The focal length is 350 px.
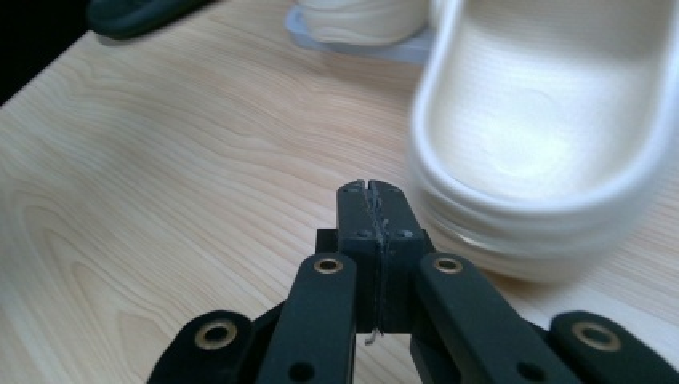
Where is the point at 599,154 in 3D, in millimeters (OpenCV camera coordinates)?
(121, -17, 161)

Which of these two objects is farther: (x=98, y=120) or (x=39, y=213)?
(x=98, y=120)

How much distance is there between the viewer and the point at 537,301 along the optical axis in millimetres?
138

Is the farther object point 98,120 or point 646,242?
point 98,120

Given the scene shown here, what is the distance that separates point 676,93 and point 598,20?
1.95 inches

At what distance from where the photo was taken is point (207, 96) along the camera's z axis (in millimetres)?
268

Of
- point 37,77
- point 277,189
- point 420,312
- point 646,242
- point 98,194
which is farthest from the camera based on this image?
point 37,77

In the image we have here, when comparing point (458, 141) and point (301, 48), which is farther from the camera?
point (301, 48)

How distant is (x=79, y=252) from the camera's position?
22.3cm

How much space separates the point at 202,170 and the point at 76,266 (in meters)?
0.10

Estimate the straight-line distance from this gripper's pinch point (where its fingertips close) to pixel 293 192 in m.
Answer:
0.09

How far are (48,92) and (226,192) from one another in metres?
0.28

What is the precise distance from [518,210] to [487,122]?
0.07 metres

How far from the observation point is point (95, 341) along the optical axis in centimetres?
18.7

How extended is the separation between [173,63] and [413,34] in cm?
21.4

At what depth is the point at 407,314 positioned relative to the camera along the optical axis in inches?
3.14

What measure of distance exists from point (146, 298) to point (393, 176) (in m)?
0.15

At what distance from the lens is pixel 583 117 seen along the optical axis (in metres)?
0.17

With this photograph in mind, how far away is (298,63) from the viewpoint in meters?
0.26

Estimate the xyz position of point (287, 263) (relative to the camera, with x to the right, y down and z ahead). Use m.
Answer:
(-0.026, 0.037, 0.178)

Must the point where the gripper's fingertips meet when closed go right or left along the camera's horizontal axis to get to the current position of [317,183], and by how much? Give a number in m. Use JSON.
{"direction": "left", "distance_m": 0.021}

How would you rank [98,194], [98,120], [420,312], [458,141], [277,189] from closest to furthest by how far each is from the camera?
[420,312] → [458,141] → [277,189] → [98,194] → [98,120]

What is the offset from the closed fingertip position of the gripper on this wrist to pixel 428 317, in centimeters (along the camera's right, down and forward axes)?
(1.0, 1.9, -4.1)

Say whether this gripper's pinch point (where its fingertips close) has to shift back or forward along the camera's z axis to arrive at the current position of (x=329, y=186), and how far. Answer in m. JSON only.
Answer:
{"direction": "forward", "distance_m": 0.082}

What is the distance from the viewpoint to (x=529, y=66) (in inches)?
7.16

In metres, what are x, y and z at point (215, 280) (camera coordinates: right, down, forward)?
(-0.066, 0.047, 0.185)

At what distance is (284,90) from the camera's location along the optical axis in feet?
0.81
